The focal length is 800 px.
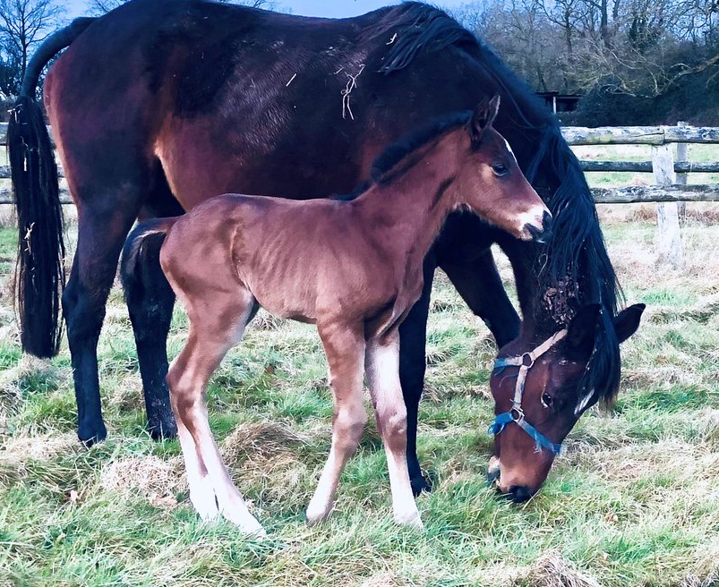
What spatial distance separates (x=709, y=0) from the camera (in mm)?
25649

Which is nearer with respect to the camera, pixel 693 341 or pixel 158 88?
pixel 158 88

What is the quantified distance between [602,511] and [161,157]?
2.51 meters

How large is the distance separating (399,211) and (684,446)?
6.09 ft

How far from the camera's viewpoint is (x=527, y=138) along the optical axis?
3572 mm

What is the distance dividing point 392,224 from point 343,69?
1.04 m

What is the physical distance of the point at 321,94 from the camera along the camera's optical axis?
3626 millimetres

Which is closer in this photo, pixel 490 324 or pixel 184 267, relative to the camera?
pixel 184 267

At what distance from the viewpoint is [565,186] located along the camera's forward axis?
135 inches

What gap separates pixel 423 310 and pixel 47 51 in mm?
2483

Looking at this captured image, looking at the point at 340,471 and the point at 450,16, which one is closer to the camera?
the point at 340,471

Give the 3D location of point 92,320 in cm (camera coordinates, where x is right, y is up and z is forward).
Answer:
(-133, -14, 387)

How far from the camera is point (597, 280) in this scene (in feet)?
11.2

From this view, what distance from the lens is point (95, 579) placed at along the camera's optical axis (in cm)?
238

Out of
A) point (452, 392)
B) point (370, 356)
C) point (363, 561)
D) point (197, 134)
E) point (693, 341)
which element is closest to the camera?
point (363, 561)

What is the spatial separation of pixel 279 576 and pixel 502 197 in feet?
5.07

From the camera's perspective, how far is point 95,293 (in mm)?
3856

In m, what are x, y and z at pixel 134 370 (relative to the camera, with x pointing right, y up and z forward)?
(-1.39, -0.48, 4.86)

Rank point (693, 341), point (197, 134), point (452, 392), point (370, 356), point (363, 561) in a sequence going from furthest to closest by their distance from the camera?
point (693, 341) > point (452, 392) > point (197, 134) > point (370, 356) > point (363, 561)

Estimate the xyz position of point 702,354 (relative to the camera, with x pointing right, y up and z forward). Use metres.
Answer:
(2.22, -0.39, 5.38)

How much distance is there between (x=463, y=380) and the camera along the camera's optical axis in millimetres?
4887

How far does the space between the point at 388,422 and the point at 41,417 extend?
6.19 ft

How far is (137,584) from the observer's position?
7.86 feet
